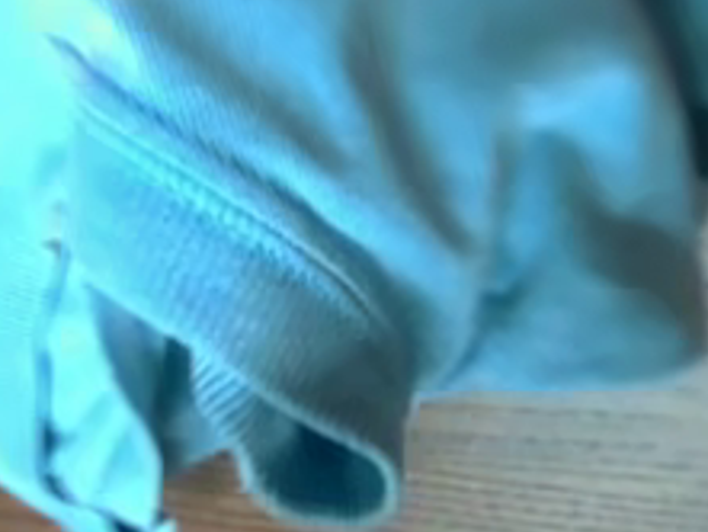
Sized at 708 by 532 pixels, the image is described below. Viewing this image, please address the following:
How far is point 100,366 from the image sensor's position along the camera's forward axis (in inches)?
7.96

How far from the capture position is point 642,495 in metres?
0.243

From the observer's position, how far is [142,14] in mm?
141

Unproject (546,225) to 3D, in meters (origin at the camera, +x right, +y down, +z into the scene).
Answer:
(0.028, -0.006, 0.153)

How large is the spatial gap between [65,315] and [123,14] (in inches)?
3.24

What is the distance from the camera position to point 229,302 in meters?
0.139

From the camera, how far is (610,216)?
0.511 ft

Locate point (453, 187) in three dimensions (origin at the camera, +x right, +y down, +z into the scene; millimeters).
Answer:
(14, -11, 145)

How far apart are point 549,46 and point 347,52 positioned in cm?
3.0

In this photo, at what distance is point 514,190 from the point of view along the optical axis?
15.1 centimetres

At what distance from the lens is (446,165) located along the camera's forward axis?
0.475ft

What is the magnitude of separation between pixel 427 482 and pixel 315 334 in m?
0.135

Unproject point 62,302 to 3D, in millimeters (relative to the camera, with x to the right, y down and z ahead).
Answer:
(-57, 7, 204)

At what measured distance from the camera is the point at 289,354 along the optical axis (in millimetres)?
138

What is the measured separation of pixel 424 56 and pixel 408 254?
0.027 m

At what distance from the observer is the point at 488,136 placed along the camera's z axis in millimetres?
147

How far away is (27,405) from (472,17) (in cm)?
13.1
